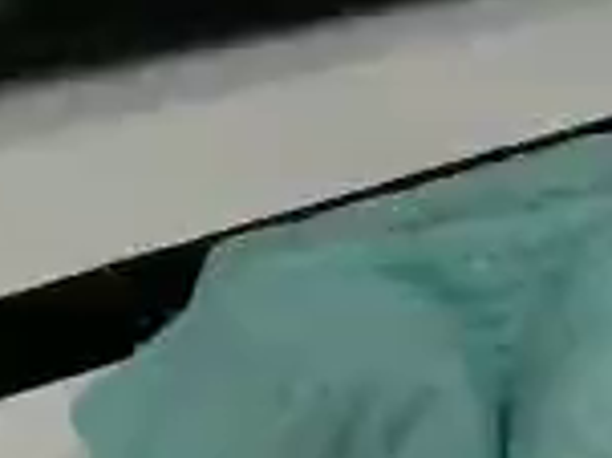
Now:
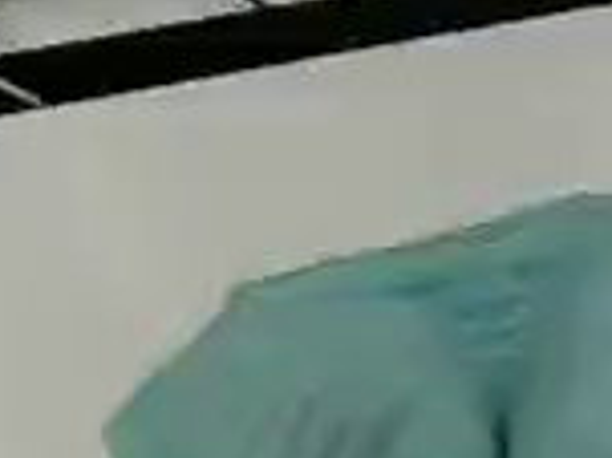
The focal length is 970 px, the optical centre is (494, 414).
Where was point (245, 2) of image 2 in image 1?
out of view
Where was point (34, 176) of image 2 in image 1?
out of view
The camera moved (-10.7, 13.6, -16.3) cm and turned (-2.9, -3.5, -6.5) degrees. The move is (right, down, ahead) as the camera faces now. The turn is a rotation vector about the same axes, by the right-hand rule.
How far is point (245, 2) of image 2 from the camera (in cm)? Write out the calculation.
Match in image 1: out of view, so can't triangulate
Depth by eye ~ 40.0 cm
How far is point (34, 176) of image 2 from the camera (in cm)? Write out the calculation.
Match in image 1: out of view, so can't triangulate
Depth by eye ~ 37.0 cm
